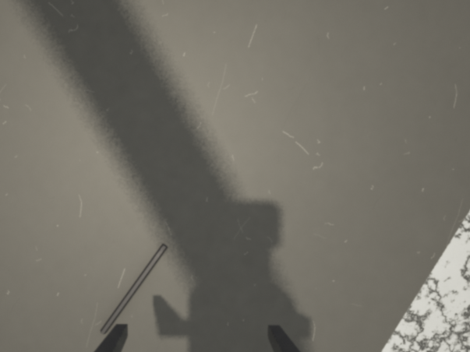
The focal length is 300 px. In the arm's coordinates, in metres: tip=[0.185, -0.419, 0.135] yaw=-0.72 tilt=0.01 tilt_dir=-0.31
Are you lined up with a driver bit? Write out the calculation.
Driver bit: pixel (133, 288)
Going straight down, the gripper lands at: (197, 285)
Offset right in the image ≈ -0.039 m
Offset up in the image ≈ -0.001 m
Image right, in the arm's axes = (cos(yaw), sin(yaw)) = (cos(-0.72), sin(-0.72)) = (0.752, -0.659)
Image up, in the arm's axes = (-sin(yaw), cos(yaw)) = (0.659, 0.752)
Move = offset right × image right + offset up × image up = -0.039 × (0.752, -0.659) + (-0.001) × (0.659, 0.752) = (-0.030, 0.025) m
Target = tip + move = (0.185, -0.419) + (-0.030, 0.025) = (0.155, -0.394) m
Length of the move = √((-0.030)² + 0.025²) = 0.039 m
Lined up (within 0.02 m)? 0.039 ≥ 0.02, so no
